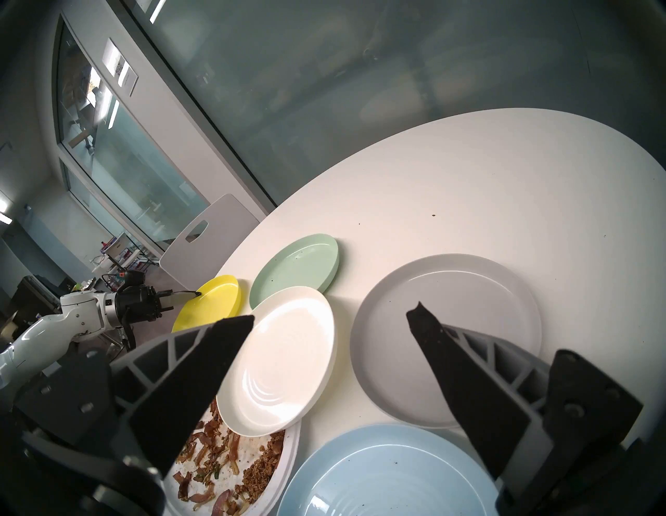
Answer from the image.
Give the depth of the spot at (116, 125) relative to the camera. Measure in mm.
That's 1734 mm.
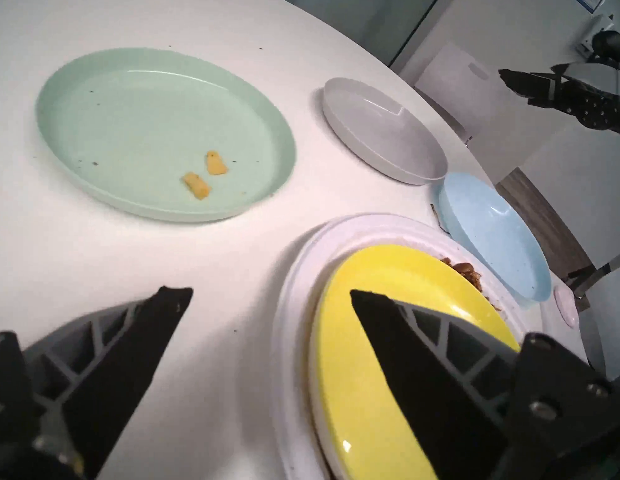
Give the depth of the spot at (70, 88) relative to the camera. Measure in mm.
That's 180 mm.
